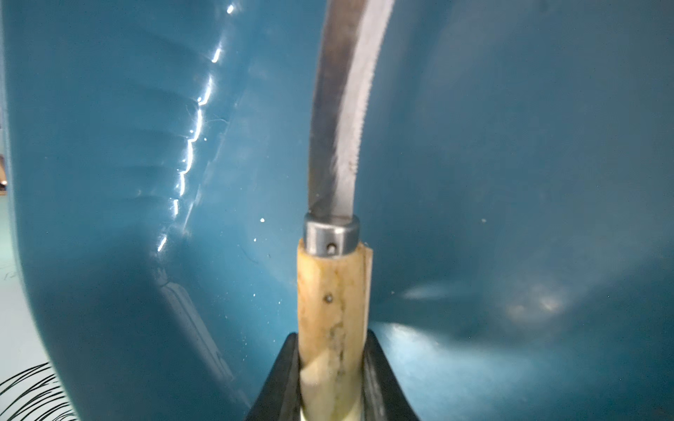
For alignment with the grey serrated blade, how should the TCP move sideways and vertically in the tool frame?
0.1 centimetres left; 6.7 centimetres up
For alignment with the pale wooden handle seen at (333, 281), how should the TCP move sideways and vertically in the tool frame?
0.0 centimetres right; 4.2 centimetres up
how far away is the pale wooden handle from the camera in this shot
6.5 centimetres
